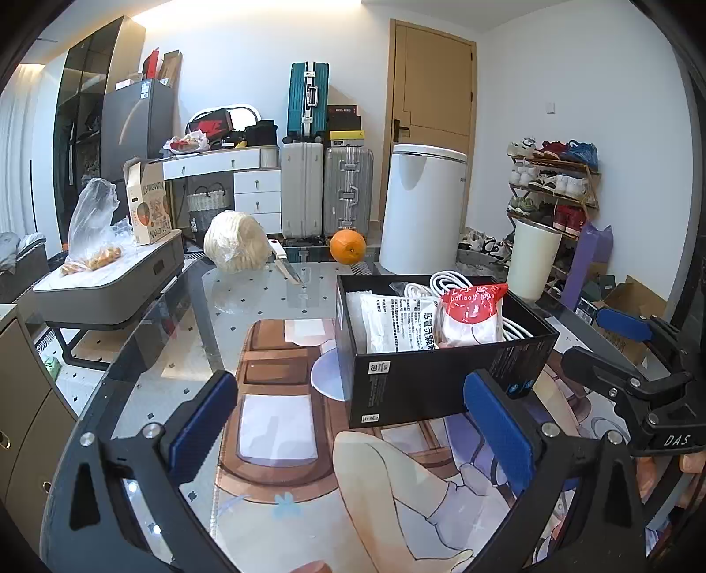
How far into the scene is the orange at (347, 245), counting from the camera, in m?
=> 0.449 meters.
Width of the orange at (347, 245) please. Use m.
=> 0.063 meters.
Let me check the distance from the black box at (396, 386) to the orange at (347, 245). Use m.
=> 0.317 meters.
